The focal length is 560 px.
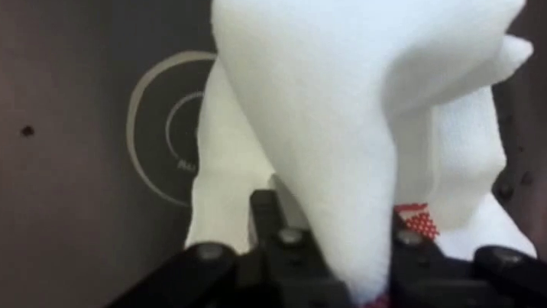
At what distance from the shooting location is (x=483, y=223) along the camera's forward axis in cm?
17.7

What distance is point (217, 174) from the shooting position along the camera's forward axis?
0.594 feet

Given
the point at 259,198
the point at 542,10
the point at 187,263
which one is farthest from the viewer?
the point at 542,10

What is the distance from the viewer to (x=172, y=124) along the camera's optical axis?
0.206m

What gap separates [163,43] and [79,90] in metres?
0.036

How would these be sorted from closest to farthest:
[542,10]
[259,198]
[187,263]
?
[187,263] → [259,198] → [542,10]

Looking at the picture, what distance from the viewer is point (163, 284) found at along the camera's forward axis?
0.352 feet

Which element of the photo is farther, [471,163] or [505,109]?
[505,109]

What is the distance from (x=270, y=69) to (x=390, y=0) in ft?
0.093

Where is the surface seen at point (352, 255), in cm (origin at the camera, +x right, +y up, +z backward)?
(1.6, -2.1, -11.8)

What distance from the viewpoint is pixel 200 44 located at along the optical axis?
8.13 inches

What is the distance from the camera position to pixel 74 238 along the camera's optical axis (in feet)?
0.667

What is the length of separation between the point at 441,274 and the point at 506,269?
0.015 meters

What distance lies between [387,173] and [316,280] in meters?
0.029

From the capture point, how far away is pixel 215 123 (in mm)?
181

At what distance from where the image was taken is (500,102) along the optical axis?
20.9 cm

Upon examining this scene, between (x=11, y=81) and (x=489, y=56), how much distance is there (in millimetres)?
161

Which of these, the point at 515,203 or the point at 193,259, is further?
the point at 515,203

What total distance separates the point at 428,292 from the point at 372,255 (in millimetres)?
14

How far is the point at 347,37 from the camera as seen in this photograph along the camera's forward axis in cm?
11.6

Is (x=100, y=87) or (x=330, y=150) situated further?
(x=100, y=87)

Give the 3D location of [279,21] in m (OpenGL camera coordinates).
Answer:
(0.001, 0.028, -0.118)

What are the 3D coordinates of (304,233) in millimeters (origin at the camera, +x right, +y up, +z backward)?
(7, -19, -132)
